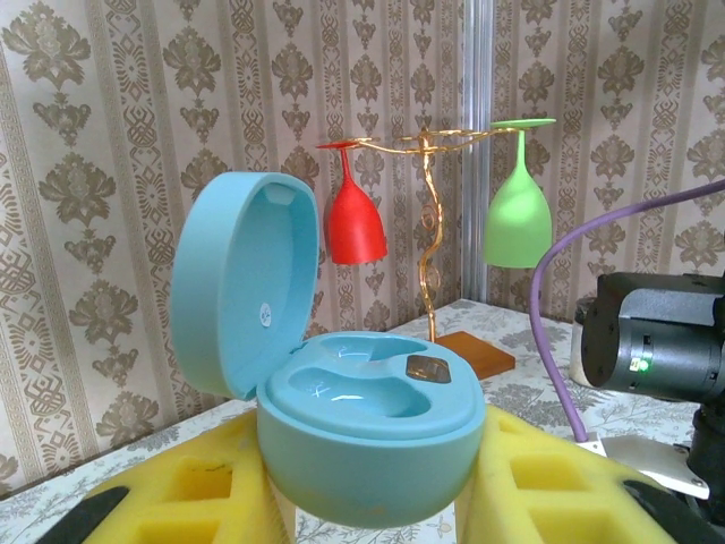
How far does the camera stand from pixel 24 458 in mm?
457

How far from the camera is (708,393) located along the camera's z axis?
0.781ft

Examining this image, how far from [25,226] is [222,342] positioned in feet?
1.572

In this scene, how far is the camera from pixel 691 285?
0.247m

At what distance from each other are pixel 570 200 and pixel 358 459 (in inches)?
33.26

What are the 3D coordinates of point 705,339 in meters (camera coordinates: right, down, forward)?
(0.183, 0.036, 0.236)

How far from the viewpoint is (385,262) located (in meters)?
0.801

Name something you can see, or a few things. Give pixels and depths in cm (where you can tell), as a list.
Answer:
- single gold wire rack (428, 227)
- round turquoise plastic charging case (368, 436): 6.8 cm

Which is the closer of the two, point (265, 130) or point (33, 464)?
point (33, 464)

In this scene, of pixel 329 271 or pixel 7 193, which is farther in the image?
pixel 329 271

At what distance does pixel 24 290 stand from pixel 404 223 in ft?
1.891

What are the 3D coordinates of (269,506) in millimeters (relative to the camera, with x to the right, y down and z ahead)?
(-16, 39, 73)

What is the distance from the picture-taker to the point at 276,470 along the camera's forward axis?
2.94 inches

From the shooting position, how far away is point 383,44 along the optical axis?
0.716 m

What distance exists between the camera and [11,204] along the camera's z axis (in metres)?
0.421

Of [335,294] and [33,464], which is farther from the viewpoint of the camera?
[335,294]

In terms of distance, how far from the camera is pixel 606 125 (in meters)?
0.738
